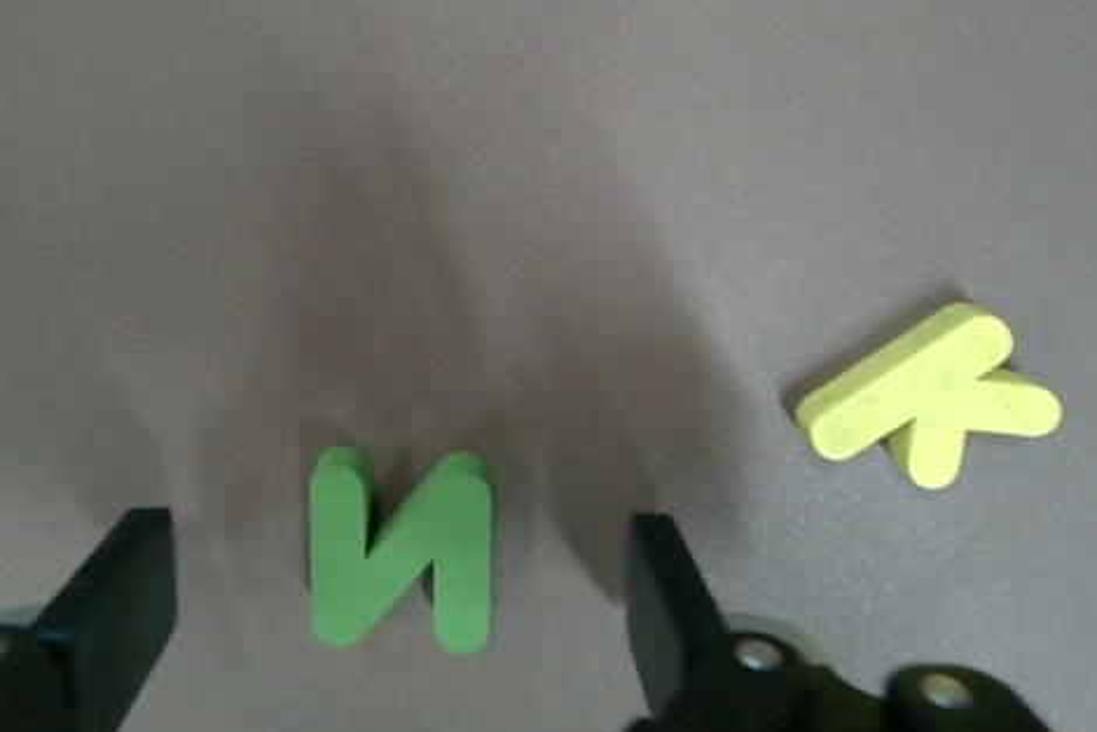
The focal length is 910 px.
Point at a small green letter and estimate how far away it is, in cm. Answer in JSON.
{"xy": [436, 532], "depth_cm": 14.5}
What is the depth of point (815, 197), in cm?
14.0
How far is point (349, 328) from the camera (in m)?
0.15
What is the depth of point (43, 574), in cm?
15.7
